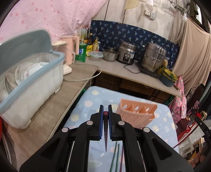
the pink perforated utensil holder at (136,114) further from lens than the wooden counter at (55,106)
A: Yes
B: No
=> B
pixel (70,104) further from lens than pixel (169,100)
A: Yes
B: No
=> B
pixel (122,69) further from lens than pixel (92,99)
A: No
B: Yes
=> B
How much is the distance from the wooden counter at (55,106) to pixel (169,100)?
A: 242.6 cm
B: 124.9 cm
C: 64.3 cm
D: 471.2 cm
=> B
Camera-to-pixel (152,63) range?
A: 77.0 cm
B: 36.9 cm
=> A
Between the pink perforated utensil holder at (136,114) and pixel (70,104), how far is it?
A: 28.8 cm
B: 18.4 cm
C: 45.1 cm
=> A
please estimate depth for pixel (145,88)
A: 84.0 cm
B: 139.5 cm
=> A
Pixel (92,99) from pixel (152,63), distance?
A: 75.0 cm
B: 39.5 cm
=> A
